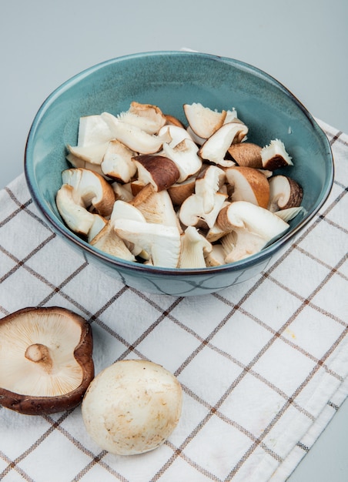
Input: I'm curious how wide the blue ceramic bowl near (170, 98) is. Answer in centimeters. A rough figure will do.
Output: 19 cm.
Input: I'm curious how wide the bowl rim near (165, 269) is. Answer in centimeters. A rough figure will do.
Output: 17 cm.
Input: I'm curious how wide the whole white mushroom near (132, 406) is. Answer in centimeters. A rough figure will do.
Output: 6 cm.
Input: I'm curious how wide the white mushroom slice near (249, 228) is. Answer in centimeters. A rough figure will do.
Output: 4 cm.
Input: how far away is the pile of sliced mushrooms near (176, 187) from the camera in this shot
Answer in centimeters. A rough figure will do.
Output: 56 cm.
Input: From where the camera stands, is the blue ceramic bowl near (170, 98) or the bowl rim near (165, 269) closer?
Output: The bowl rim.
